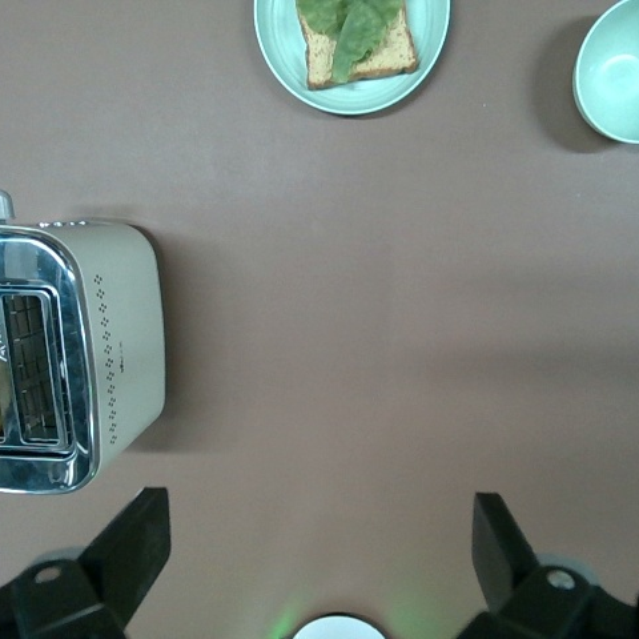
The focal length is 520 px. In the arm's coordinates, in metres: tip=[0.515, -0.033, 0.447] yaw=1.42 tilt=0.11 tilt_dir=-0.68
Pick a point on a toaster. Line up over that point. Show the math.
Toaster: at (64, 292)
Going straight down, the gripper lands at: (367, 307)
Offset right in the image: about -0.253 m
Offset up in the image: about 0.041 m
Image right, in the arm's axes = (cos(yaw), sin(yaw)) = (cos(1.42), sin(1.42)) = (0.150, 0.989)
Image up, in the arm's axes = (-sin(yaw), cos(yaw)) = (-0.989, 0.150)
Move = offset right * image right + offset up * image up = -0.253 * (0.150, 0.989) + 0.041 * (-0.989, 0.150) = (-0.078, -0.244) m
Goal = tip + move = (0.515, -0.033) + (-0.078, -0.244) = (0.437, -0.277) m
Length of the move = sqrt((-0.078)^2 + (-0.244)^2) = 0.256 m
Lined up to begin with (within 0.02 m)? 0.256 >= 0.02, so no
